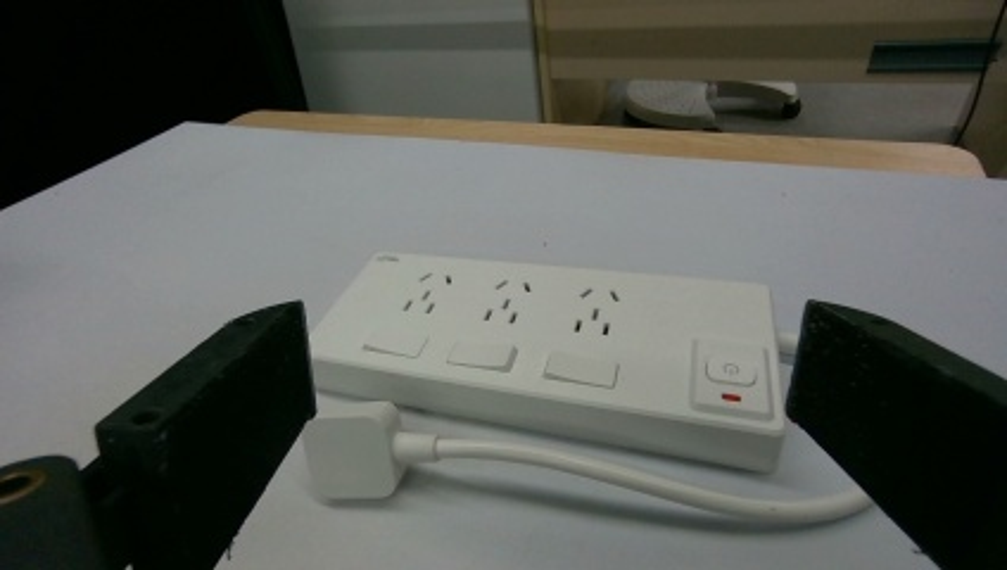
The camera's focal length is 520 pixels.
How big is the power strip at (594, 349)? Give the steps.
Actual size ~ 20.9 cm
Edges: (336, 304), (778, 381)
Size in the image = sqrt((778 - 336)**2 + (381 - 304)**2) = 449 px
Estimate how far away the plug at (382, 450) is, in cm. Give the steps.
Actual size ~ 5.0 cm
Edges: (305, 450), (433, 450)
Size in the image = 433 - 305 = 128 px
Distance = focal length * actual size / size in the image = 520 * 5.0 / 128 = 20.3 cm
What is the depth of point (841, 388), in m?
0.082
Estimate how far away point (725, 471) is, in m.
0.199
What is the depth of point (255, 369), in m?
0.077
